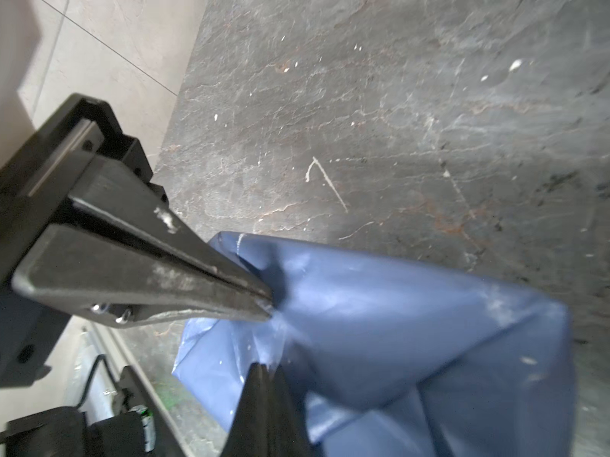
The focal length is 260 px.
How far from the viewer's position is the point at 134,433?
280 mm

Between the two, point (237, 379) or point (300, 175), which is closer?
point (237, 379)

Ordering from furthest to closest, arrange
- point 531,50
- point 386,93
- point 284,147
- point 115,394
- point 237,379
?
point 115,394 → point 284,147 → point 386,93 → point 531,50 → point 237,379

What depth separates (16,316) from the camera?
64mm

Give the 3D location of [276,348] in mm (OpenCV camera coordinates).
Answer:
(-11, 43, 98)

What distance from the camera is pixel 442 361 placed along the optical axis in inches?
3.08

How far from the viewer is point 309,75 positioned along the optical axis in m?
0.30

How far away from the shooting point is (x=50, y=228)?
6.8 centimetres

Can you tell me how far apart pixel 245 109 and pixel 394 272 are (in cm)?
32.5

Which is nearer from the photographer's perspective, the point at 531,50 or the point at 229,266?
the point at 229,266

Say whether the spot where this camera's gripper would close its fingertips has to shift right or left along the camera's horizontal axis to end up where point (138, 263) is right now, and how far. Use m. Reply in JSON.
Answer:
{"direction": "left", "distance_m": 0.042}

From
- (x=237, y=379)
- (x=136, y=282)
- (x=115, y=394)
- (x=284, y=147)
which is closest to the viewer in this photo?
(x=136, y=282)

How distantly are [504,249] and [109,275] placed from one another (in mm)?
217

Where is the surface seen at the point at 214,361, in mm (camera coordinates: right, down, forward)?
(-41, 56, 111)

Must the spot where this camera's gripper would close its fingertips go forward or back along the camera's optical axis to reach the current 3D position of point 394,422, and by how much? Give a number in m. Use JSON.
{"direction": "back", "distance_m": 0.018}

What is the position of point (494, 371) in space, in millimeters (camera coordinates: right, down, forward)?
(48, 34, 74)

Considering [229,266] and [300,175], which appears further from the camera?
[300,175]

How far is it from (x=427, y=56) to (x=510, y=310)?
0.743ft

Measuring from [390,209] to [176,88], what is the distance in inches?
21.15

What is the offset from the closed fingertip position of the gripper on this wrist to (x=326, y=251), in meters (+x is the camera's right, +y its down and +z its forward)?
(0.021, -0.042, 0.008)

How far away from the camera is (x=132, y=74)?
453mm

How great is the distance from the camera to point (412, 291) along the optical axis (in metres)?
0.09

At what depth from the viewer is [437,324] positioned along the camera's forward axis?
0.08m

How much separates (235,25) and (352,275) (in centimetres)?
46.3

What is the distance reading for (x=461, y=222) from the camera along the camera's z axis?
198mm

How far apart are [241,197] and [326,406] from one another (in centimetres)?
26.2

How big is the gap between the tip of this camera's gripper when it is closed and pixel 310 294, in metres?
0.03
